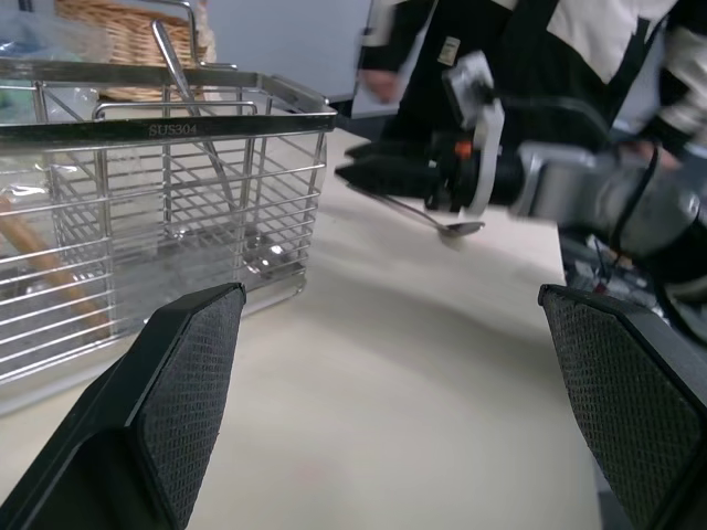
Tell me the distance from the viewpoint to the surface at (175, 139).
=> 19.3 centimetres
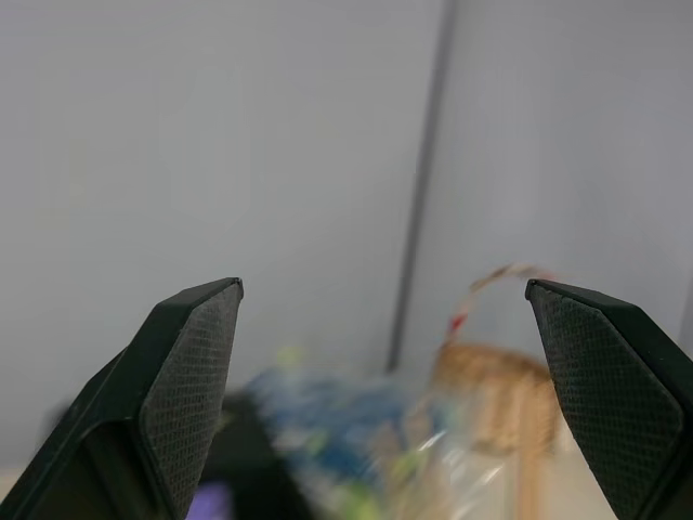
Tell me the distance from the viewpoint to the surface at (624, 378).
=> 6.9 centimetres
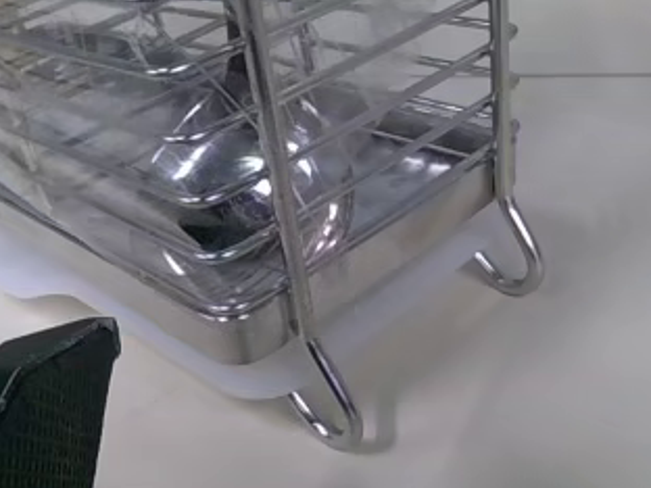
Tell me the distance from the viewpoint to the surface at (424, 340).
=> 17.0 centimetres
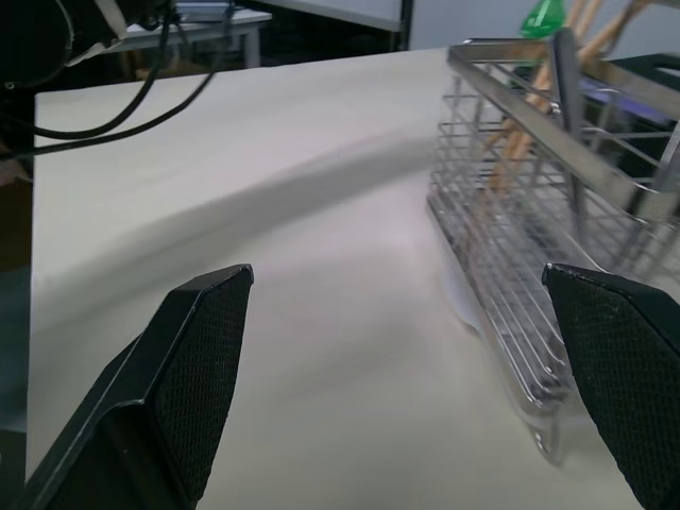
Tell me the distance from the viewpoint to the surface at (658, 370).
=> 6.5 centimetres
